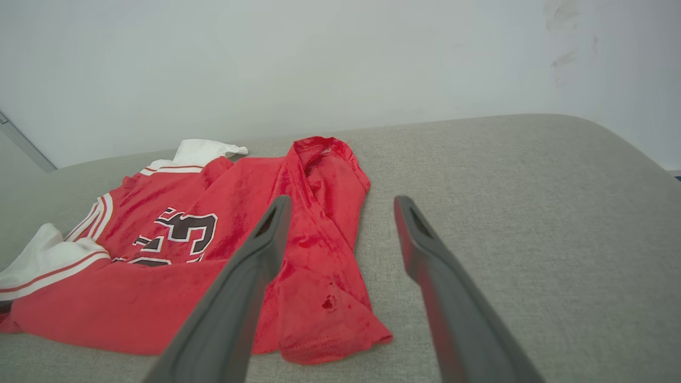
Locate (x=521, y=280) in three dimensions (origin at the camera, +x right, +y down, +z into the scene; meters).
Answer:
(0.139, 0.070, 0.195)

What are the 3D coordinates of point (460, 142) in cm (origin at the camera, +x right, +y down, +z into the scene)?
(16.3, -6.2, 34.8)

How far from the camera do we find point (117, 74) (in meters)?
0.590

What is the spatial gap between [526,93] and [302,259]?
58.9cm

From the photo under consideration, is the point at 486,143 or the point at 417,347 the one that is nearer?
the point at 417,347

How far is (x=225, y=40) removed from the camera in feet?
1.726

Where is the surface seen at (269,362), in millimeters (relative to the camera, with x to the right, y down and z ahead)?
(-49, 122, 181)

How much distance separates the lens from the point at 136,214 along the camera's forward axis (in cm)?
31.3

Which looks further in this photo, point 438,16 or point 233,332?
point 438,16

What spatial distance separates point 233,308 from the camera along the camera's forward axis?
64 millimetres

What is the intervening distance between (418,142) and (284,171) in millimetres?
192

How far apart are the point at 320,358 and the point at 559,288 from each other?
0.595 feet

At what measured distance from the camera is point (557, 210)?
0.240 metres

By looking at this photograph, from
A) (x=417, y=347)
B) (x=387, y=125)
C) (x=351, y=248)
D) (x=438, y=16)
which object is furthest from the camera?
(x=387, y=125)

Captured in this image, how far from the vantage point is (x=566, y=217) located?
23.2cm

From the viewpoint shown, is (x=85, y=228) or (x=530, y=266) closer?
(x=530, y=266)

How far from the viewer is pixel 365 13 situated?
47.9 cm

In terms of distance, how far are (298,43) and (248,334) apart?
563 mm

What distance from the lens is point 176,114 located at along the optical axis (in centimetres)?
64.1

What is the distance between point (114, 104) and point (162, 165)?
40.8cm

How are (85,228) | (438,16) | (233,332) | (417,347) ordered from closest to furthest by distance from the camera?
(233,332) < (417,347) < (85,228) < (438,16)

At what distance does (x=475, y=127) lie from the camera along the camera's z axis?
1.260 feet

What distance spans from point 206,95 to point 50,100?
450mm
